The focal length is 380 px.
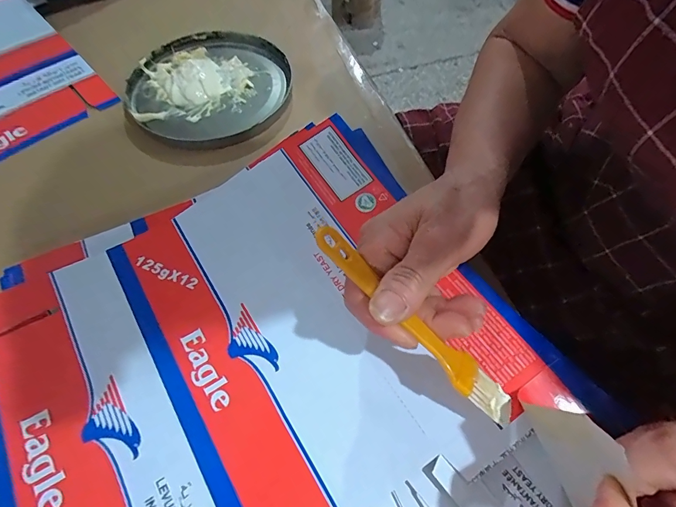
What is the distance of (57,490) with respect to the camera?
19.7 centimetres

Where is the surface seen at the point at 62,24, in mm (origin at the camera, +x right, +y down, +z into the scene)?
(-328, -274, 455)

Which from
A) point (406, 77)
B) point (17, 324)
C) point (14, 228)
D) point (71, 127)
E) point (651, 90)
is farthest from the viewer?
point (406, 77)

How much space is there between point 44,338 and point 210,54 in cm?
33.5

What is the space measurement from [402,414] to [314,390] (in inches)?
2.15

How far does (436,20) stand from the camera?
1.761 meters

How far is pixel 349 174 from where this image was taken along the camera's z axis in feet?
0.958

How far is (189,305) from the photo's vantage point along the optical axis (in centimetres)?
26.1

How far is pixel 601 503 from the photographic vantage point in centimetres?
14.7

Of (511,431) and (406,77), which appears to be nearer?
(511,431)

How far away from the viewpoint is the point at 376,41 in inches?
65.44

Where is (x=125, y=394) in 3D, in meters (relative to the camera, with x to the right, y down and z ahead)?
(-0.128, 0.085, 0.228)

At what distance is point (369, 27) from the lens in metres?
1.691

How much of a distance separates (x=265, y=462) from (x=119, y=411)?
0.091 meters

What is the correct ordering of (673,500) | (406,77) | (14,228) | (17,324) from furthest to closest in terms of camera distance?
(406,77) > (14,228) > (17,324) > (673,500)

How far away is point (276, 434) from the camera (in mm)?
223

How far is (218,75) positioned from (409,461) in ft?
1.307

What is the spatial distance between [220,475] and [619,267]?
1.111 ft

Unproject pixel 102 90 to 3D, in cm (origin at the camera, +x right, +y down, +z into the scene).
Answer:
(-25.2, -17.4, 40.7)

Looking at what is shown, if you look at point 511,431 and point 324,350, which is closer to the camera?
point 511,431

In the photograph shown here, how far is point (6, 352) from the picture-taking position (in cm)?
23.4

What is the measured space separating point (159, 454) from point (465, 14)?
6.924 ft
